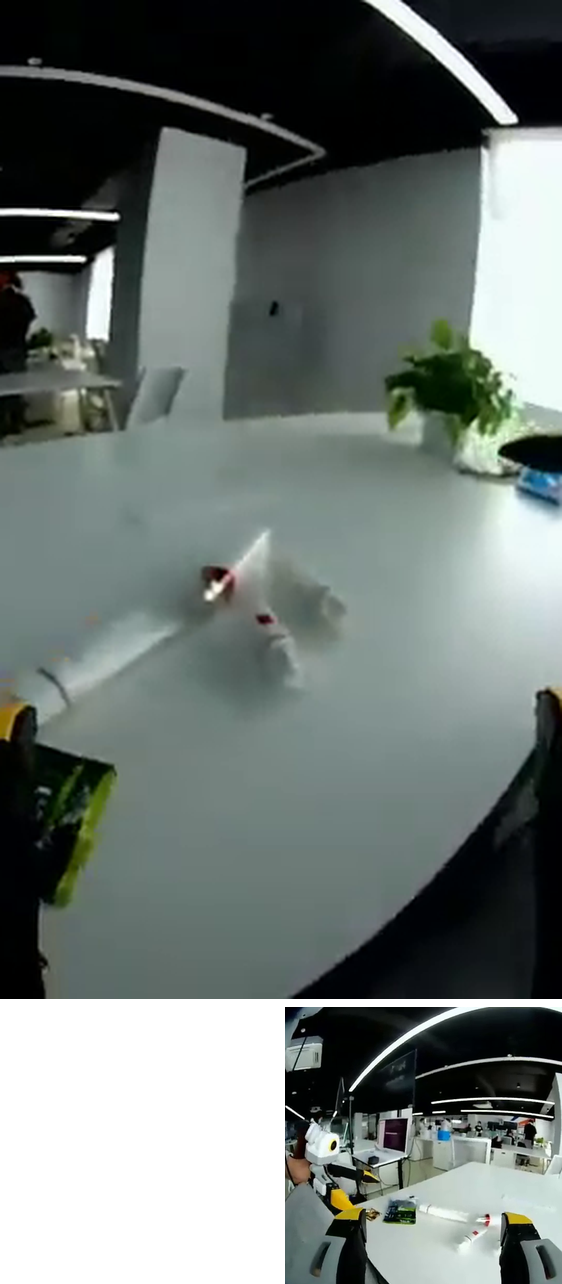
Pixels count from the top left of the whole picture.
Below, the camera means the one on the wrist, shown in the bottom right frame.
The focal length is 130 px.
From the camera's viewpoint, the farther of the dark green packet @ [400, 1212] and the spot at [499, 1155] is the spot at [499, 1155].
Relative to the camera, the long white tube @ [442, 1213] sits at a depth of 1.3ft.
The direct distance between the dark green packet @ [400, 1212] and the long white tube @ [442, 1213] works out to 0.5ft.
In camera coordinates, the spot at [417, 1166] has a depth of 11.4ft.
